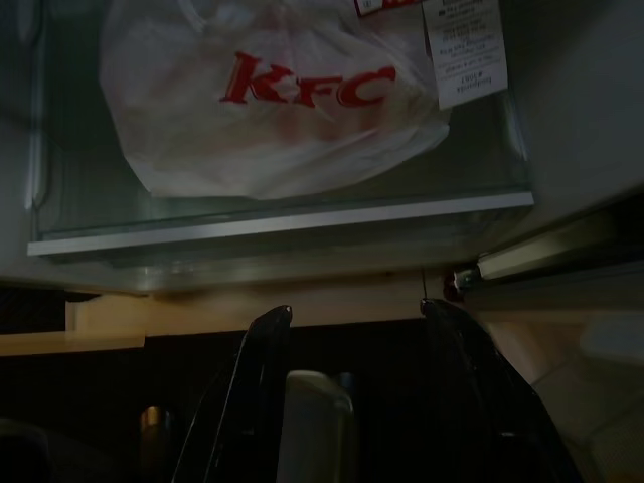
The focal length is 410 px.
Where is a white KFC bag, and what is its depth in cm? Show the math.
Location: (260, 100)
Edges: (107, 99), (436, 99)
Size in the image = 436 − 107 = 329 px
Actual size ≈ 20.9 cm
Distance from the camera = focal length × actual size ÷ size in the image = 410 × 20.9 ÷ 329 = 26.0 cm
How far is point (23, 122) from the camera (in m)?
0.329
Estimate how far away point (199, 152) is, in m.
0.280
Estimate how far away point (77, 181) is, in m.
0.334
